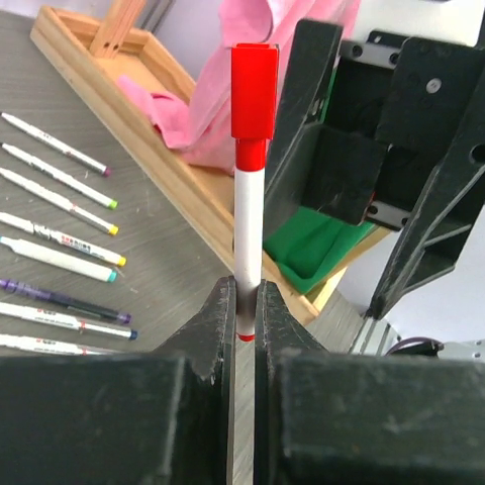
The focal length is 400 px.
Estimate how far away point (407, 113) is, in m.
0.192
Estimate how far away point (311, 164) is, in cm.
22.4
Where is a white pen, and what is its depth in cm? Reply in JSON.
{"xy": [33, 131], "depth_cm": 44.7}
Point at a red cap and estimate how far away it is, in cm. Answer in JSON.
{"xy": [254, 61], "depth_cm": 9.8}
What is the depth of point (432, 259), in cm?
20.1
